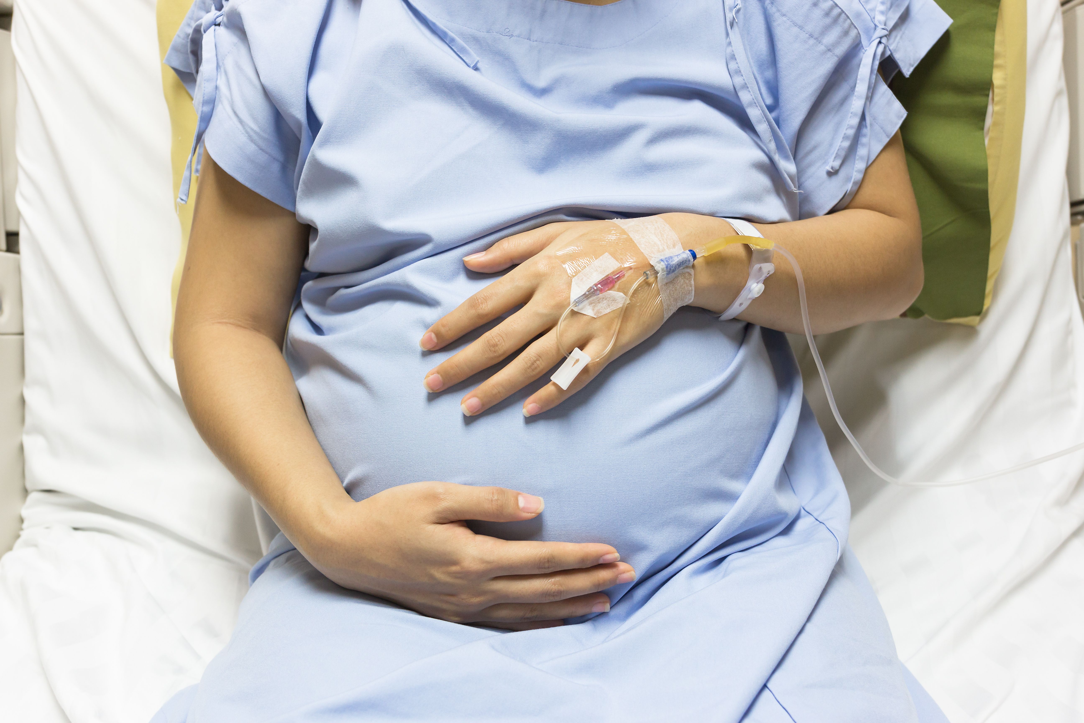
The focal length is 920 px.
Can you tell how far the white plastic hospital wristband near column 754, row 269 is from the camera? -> 657 millimeters
